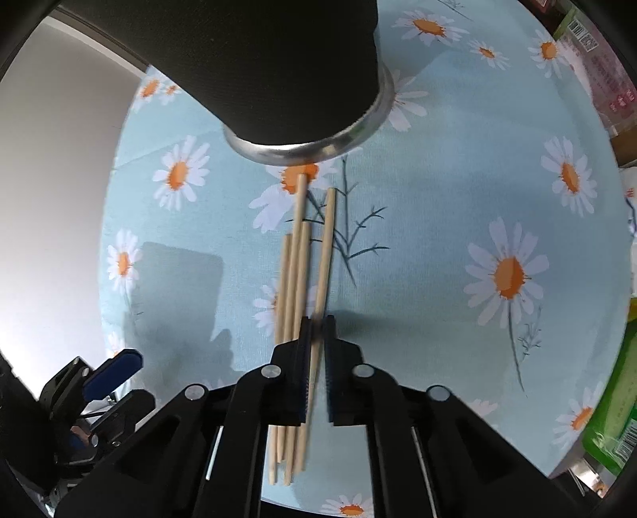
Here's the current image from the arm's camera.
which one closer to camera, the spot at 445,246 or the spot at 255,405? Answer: Should be the spot at 255,405.
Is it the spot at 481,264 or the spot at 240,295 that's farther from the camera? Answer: The spot at 240,295 is further away.
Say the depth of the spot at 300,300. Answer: Approximately 132 millimeters.
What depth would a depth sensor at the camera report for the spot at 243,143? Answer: 135 millimeters, roughly.
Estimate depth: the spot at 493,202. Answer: Maybe 107 millimeters.
